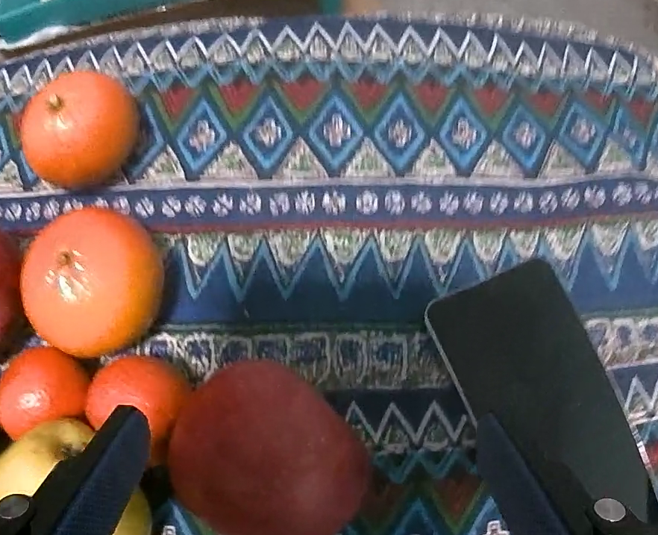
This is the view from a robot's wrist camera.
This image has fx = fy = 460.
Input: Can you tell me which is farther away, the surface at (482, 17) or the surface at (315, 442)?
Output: The surface at (482, 17).
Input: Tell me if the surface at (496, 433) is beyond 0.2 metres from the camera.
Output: No.
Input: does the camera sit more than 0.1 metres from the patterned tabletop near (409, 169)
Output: Yes.
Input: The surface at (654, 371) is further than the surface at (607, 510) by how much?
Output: 0.120 metres.
